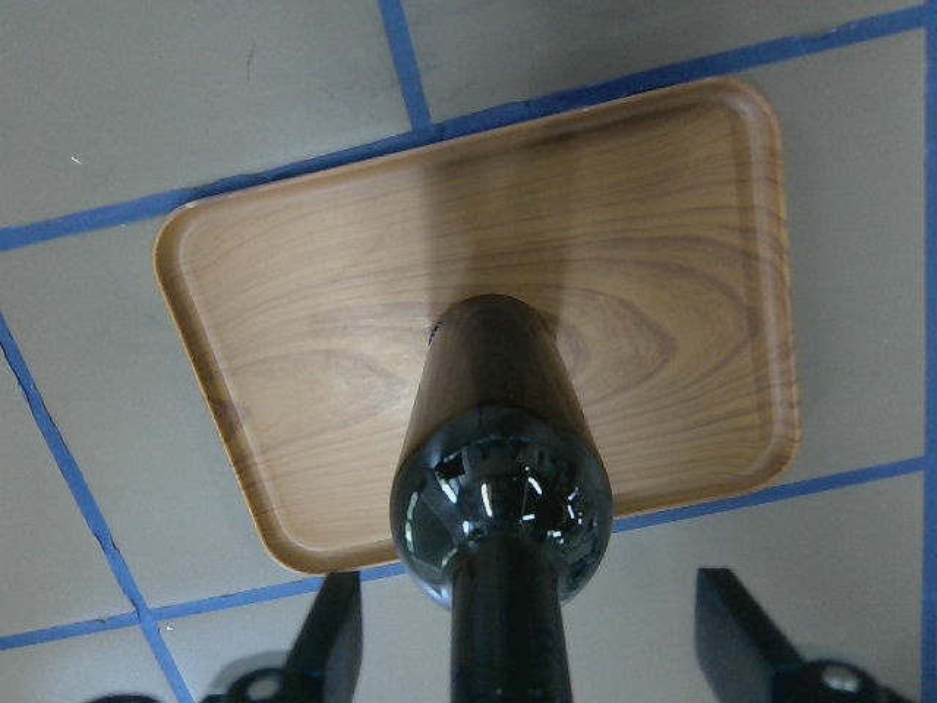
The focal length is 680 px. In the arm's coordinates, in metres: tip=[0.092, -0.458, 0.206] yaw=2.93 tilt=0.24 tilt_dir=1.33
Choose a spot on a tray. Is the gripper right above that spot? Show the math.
Tray: at (625, 216)
Where the gripper would land: (522, 567)
Error right in the picture ~ 0.063 m
Error up in the picture ~ 0.059 m
Picture right, in the arm's axes = (cos(yaw), sin(yaw)) = (cos(2.93), sin(2.93)) = (-0.978, 0.210)
Picture up, in the arm's axes = (-sin(yaw), cos(yaw)) = (-0.210, -0.978)
Move = error right * picture right + error up * picture up = 0.063 * (-0.978, 0.210) + 0.059 * (-0.210, -0.978) = (-0.074, -0.044) m
Target = tip + move = (0.092, -0.458) + (-0.074, -0.044) = (0.018, -0.502) m
Length of the move = sqrt((-0.074)**2 + (-0.044)**2) = 0.086 m
Lined up (within 0.02 m)? 0.086 >= 0.02, so no
